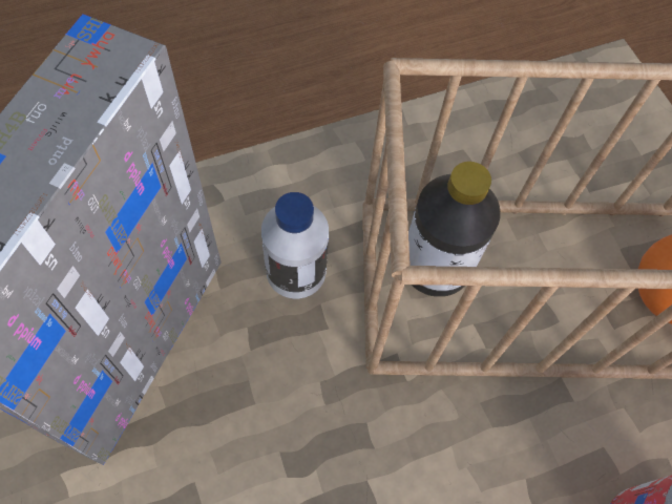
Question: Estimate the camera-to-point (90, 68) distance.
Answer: Approximately 371mm.

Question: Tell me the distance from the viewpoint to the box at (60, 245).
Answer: About 359mm.

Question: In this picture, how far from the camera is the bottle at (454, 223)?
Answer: 529mm or so.

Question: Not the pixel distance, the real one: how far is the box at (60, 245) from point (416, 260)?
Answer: 317mm

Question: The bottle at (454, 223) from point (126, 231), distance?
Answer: It's about 243mm.

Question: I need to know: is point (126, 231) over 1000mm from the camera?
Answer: Nope.

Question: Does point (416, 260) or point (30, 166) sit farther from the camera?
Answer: I think point (416, 260).

